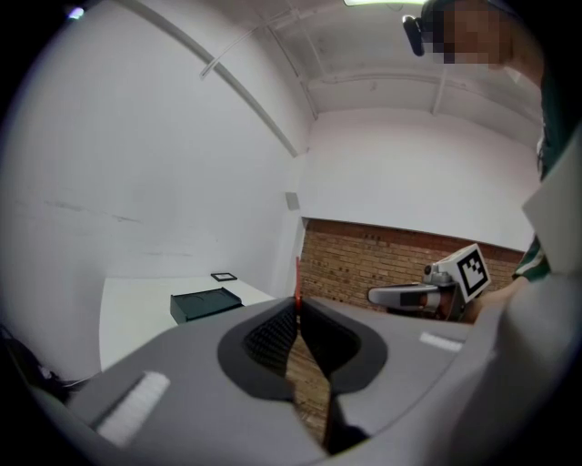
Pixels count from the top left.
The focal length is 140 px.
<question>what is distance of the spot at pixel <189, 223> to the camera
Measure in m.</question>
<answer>0.67 m.</answer>
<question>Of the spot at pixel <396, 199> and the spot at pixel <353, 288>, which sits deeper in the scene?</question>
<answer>The spot at pixel <353, 288>.</answer>
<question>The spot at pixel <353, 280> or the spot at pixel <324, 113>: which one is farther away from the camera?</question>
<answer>The spot at pixel <324, 113>.</answer>
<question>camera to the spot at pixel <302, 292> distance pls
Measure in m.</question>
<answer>1.53 m.</answer>
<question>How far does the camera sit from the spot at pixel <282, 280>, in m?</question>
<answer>1.45 m.</answer>
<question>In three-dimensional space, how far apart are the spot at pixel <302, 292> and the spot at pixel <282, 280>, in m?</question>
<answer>0.30 m.</answer>
